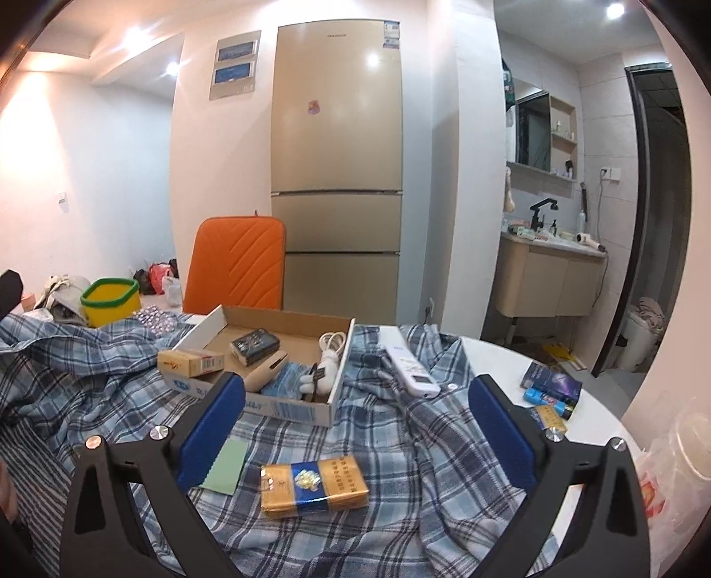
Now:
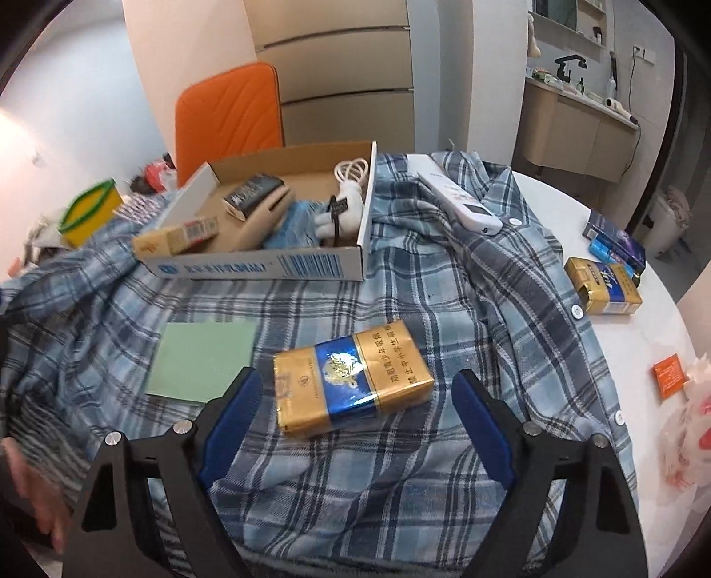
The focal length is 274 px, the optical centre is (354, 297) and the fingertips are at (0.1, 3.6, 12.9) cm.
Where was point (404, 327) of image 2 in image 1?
[353, 460]
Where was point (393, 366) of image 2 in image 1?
[342, 482]
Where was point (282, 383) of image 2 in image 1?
[266, 482]
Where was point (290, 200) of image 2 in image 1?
[285, 363]
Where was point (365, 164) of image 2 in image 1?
[343, 337]
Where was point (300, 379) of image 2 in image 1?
[278, 482]
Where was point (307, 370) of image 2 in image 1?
[284, 477]
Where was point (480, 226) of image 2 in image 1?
[421, 392]
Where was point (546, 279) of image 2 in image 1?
[465, 429]
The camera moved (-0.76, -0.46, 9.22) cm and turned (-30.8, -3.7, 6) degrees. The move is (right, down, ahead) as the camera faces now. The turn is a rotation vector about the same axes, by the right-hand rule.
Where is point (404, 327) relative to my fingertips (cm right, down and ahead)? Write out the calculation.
Match in image 1: (353, 460)
Lens distortion: too large to triangulate
Depth ~ 16.9 cm
Right of the camera = (x - centre x) * depth / focal length = (404 - 354) * 16.9 / 274 = 3.1 cm
Down from the camera = (y - centre y) * depth / focal length = (327 - 297) * 16.9 / 274 = 1.9 cm
From the fingertips = (right, down, depth) - fingertips = (3.1, 1.9, 16.9) - (0.1, 3.6, 12.9) = (3.0, -1.7, 4.0) cm
Between the fingers? no
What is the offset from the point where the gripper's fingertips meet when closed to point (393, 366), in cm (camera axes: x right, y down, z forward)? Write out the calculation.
Match in image 1: (342, 482)
Lens distortion: too large to triangulate
Depth ~ 14.7 cm
Right of the camera = (x - centre x) * depth / focal length = (393 - 354) * 14.7 / 274 = 2.1 cm
Down from the camera = (y - centre y) * depth / focal length = (366 - 297) * 14.7 / 274 = 3.7 cm
From the fingertips = (right, down, depth) - fingertips = (2.1, 3.7, 14.7) - (0.1, 3.6, 12.9) = (2.0, 0.1, 1.8) cm
Between the fingers? no
